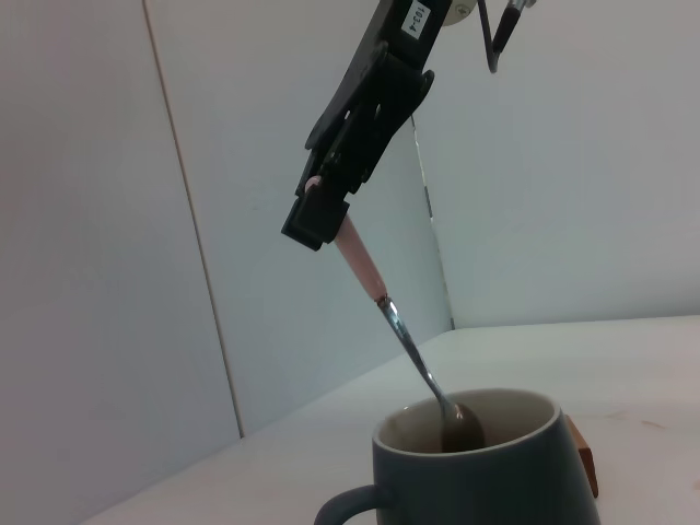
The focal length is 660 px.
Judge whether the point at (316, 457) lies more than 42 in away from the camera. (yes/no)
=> no
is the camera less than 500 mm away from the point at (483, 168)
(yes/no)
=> no
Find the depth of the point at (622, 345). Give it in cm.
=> Looks like 67.8 cm.
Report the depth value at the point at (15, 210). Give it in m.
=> Somewhere near 0.505 m.
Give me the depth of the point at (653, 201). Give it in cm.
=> Somewhere near 75.1 cm.
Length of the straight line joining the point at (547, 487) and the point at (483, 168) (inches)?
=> They're about 26.5 in apart.
